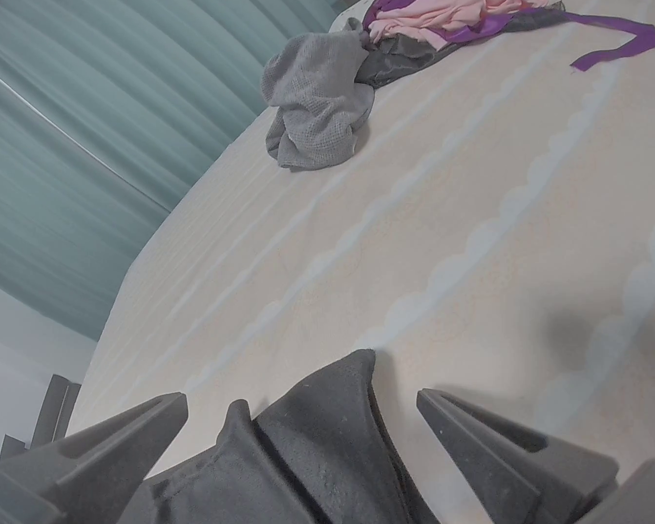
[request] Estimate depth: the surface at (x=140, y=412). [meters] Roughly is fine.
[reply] around 0.06 meters
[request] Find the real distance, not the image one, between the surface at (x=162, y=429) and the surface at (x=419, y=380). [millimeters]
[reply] around 105 millimeters
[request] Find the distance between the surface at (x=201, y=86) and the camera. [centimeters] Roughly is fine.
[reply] around 108 centimeters
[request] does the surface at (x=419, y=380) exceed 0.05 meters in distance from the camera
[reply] yes
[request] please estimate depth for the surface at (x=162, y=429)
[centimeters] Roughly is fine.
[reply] around 6 centimeters
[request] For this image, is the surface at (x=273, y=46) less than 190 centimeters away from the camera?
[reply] yes
